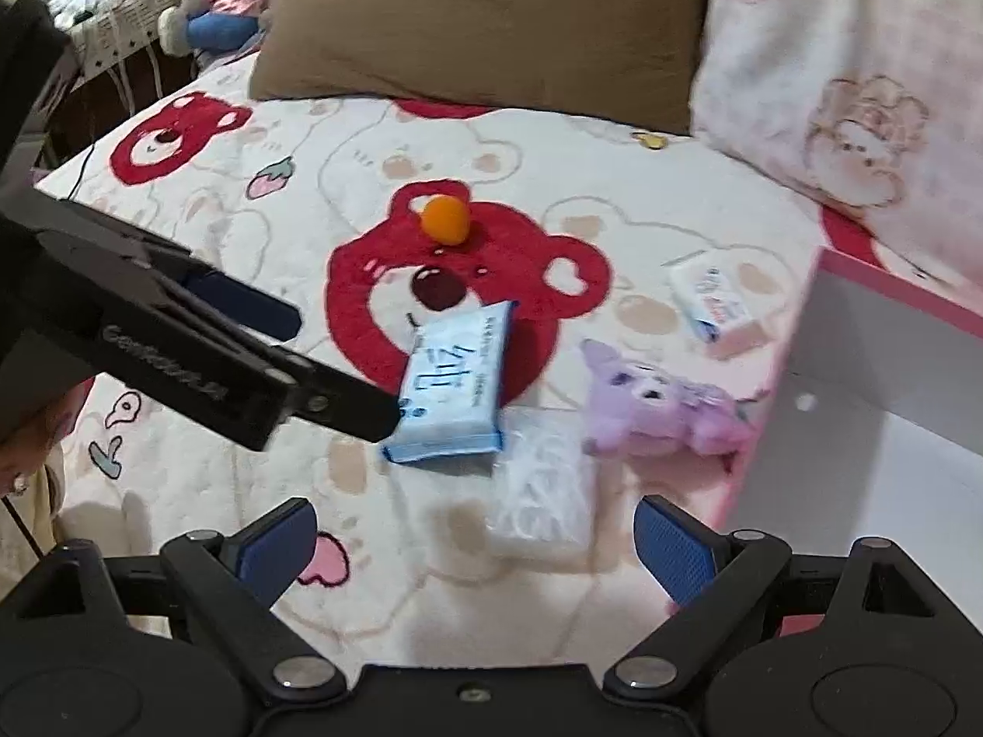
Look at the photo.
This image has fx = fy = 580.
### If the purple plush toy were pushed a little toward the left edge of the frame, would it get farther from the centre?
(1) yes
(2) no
2

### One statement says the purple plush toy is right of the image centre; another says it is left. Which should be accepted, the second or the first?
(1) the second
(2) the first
2

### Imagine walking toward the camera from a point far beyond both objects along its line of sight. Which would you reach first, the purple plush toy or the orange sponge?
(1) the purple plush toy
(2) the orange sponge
2

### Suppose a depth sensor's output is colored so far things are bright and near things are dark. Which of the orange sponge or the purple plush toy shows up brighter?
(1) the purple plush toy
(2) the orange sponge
2

